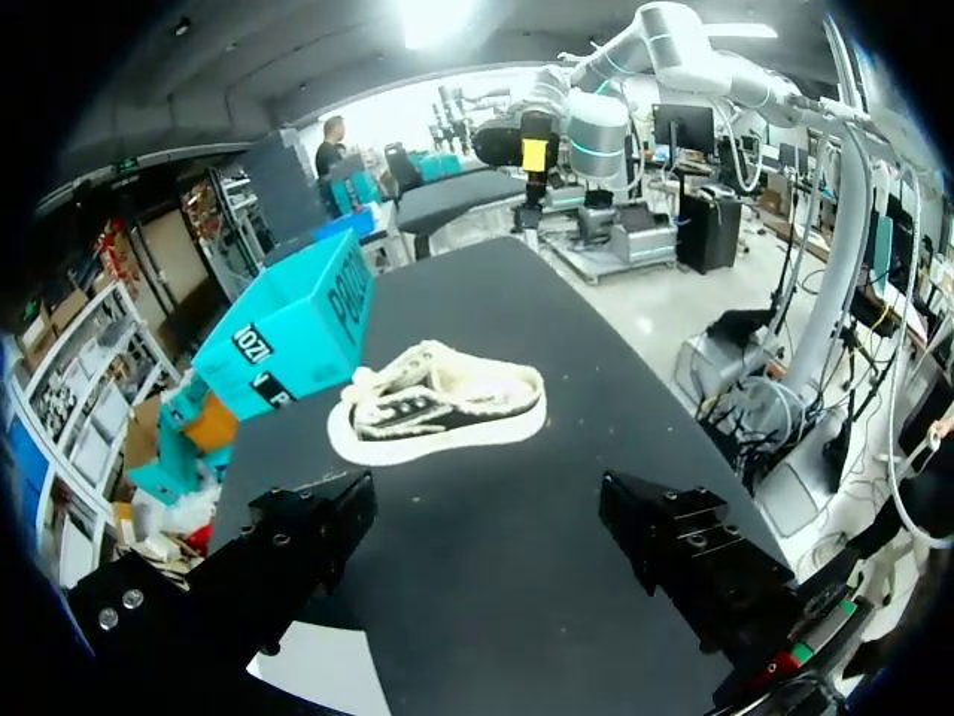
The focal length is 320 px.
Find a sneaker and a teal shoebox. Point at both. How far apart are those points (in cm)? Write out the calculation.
Sneaker: pixel (438, 399), depth ~ 28.3 cm
Teal shoebox: pixel (289, 339), depth ~ 40.1 cm
Offset across the image ~ 25.7 cm
Depth offset = 40.1 - 28.3 = 11.8 cm
Total distance = sqrt(offset across the image**2 + depth offset**2) = sqrt(25.7**2 + 11.8**2) = 28.3 cm
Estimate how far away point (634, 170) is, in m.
1.856
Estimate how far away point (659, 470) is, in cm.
26.7
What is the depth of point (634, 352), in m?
0.393
